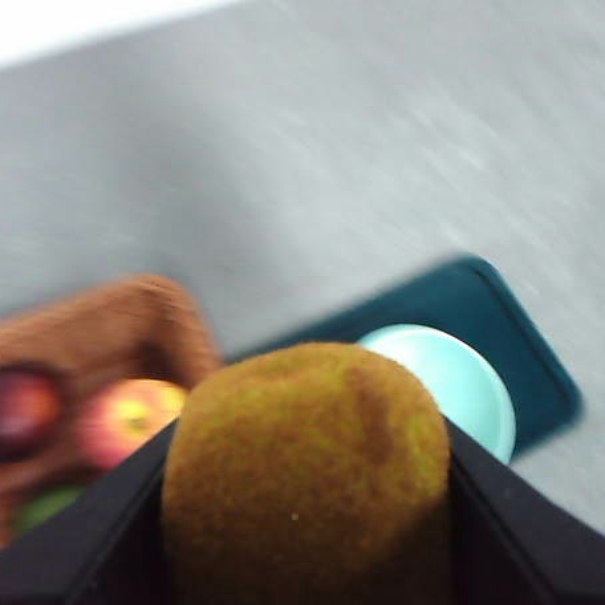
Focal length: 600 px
Q1. How far must the fingertips go to be at the dark red fruit located at 11,411?
a) 324 millimetres
b) 2586 millimetres
c) 647 millimetres
d) 1293 millimetres
A1. a

Q2. How far must the fingertips go to be at the yellow-brown fruit located at 299,419?
a) 140 millimetres
b) 69 millimetres
c) 17 millimetres
d) 34 millimetres
A2. d

Q3. How far must the fingertips go to be at the teal bowl located at 459,380?
a) 171 millimetres
b) 352 millimetres
A3. b

